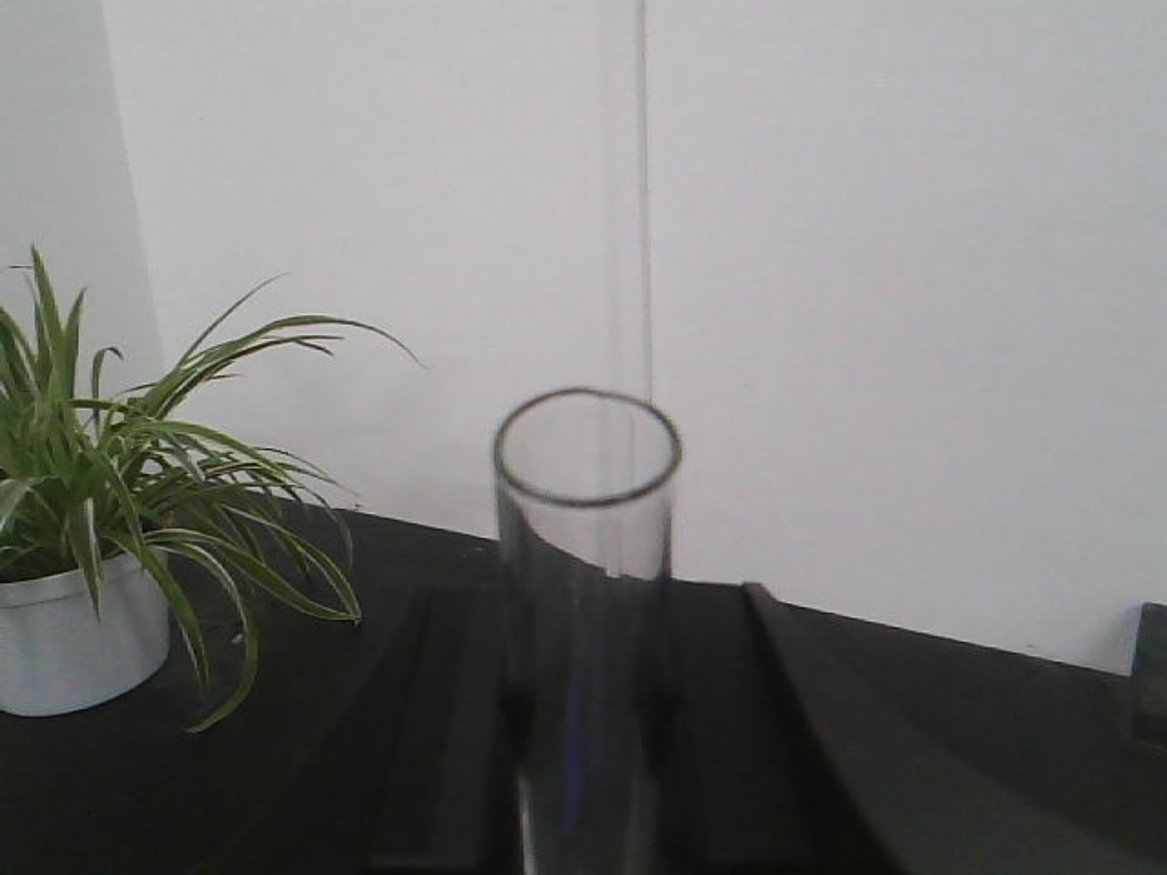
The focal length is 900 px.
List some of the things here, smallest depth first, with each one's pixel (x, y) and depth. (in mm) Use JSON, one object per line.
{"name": "black plastic object", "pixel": [1149, 662], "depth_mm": 676}
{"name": "green potted plant", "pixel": [99, 491], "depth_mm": 697}
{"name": "white plant pot", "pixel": [57, 657], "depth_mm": 713}

